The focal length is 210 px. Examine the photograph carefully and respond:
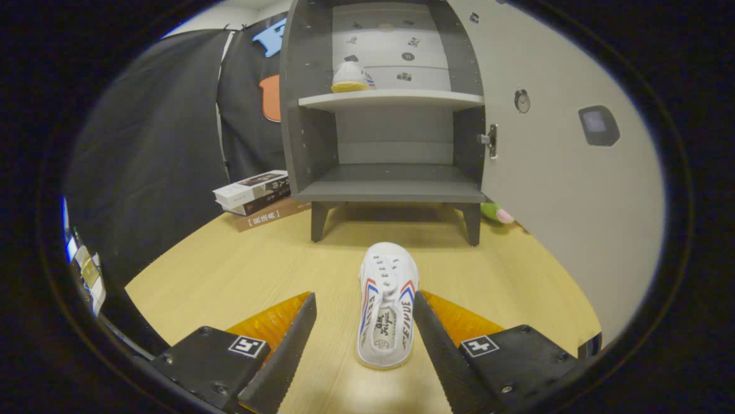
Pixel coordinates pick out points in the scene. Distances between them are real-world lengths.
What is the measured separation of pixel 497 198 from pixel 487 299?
0.165m

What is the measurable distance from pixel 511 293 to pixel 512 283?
0.025 m

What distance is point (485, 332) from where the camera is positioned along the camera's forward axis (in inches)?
2.97

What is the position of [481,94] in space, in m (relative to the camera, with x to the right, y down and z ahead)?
(0.201, -0.230, 0.269)

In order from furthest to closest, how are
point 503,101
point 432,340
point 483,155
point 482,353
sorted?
point 483,155
point 503,101
point 432,340
point 482,353

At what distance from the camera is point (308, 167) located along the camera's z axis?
38.2 cm

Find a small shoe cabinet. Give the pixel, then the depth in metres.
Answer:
(393, 112), 0.481 metres

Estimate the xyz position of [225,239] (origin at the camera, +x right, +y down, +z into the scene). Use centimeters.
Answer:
(-36.1, 8.7, 43.0)

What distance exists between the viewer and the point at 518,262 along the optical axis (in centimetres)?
28.6

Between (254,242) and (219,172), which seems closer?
(254,242)

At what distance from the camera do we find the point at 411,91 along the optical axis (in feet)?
0.914

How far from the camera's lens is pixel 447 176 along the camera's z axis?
1.329ft

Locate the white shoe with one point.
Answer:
[387,304]

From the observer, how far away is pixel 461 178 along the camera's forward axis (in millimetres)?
392

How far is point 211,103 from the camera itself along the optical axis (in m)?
0.693

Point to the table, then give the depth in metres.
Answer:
(217, 276), 0.288 metres

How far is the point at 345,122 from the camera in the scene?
0.512m

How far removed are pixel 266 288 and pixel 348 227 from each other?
0.781 feet

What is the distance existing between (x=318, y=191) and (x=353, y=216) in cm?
17.7

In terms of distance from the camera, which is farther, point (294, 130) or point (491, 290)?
point (294, 130)
